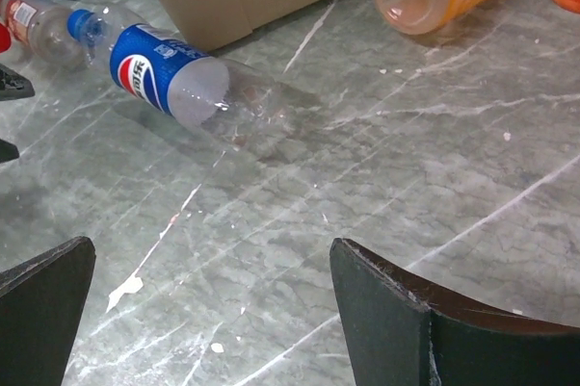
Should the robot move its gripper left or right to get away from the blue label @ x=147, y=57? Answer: right
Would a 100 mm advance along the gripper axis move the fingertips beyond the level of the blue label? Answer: no
